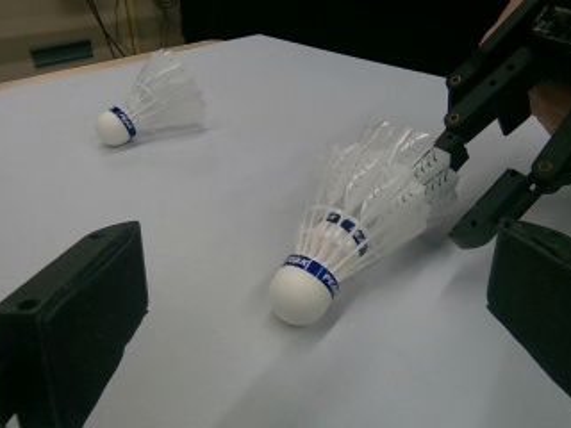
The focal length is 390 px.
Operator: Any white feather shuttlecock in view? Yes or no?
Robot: yes
